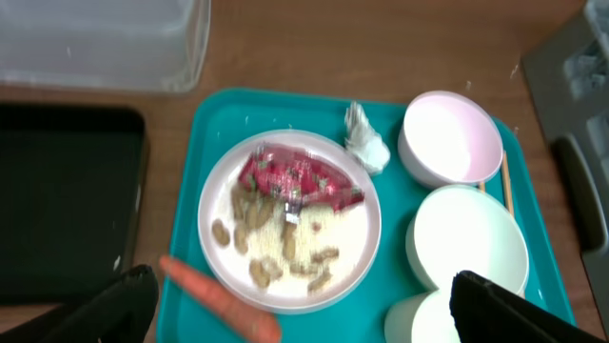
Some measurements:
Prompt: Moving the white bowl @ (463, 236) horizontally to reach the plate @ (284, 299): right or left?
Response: left

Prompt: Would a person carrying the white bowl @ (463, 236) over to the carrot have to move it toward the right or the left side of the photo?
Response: left

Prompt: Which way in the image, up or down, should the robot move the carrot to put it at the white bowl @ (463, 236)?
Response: up

